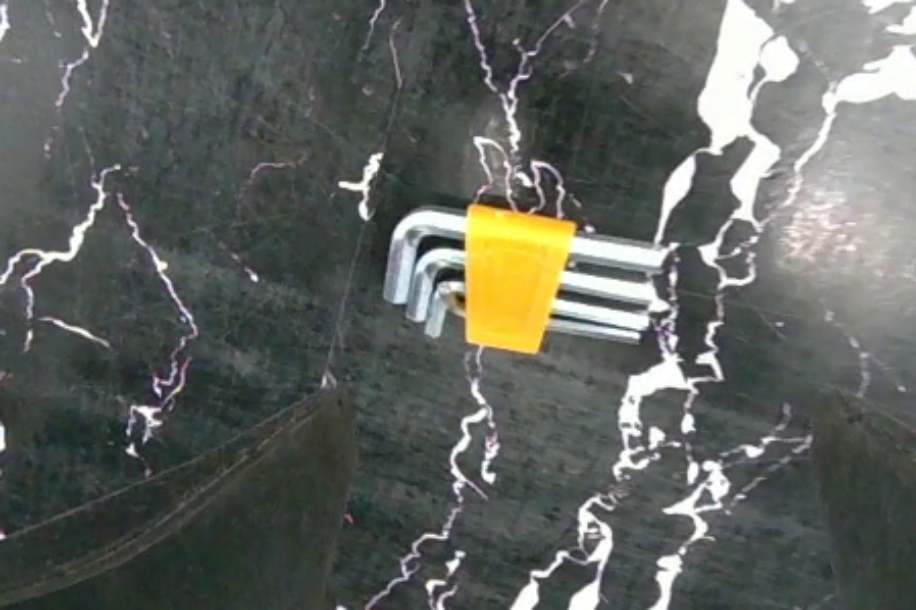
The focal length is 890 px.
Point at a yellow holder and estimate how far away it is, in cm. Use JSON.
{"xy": [515, 241], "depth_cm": 19.1}
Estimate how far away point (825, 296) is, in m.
0.20
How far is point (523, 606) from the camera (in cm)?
24.3
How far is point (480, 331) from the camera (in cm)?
20.3
